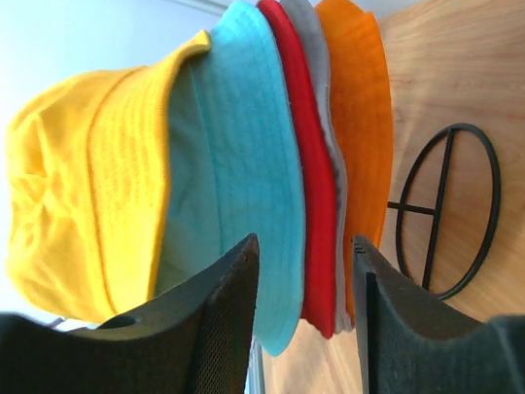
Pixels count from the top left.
Question: How should the yellow hat at column 88, row 162 be displaced, using the camera's left/right, up/down and forward/back directions, so that it sits where the orange hat at column 360, row 85 is?
[a] 13.9 cm left / 4.2 cm down / 1.1 cm forward [b] 13.9 cm right / 4.2 cm up / 1.1 cm forward [c] 13.9 cm left / 4.2 cm up / 1.1 cm forward [d] 13.9 cm right / 4.2 cm down / 1.1 cm forward
Answer: [b] 13.9 cm right / 4.2 cm up / 1.1 cm forward

Question: where is the teal hat at column 237, row 191 relative to the orange hat at column 360, row 85 in camera left/right, up/down, forward/back terms?
[a] 6.4 cm right / 5.6 cm down / 0.2 cm back [b] 6.4 cm left / 5.6 cm down / 0.2 cm back [c] 6.4 cm left / 5.6 cm up / 0.2 cm back [d] 6.4 cm right / 5.6 cm up / 0.2 cm back
Answer: [b] 6.4 cm left / 5.6 cm down / 0.2 cm back

